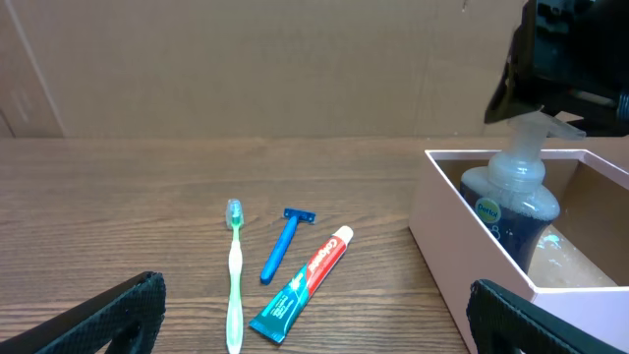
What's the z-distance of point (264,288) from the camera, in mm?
306
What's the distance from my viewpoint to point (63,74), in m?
0.522
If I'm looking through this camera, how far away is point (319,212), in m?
0.410
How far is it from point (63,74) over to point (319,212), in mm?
488
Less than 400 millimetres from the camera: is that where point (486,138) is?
No.
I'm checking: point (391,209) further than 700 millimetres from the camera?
No.
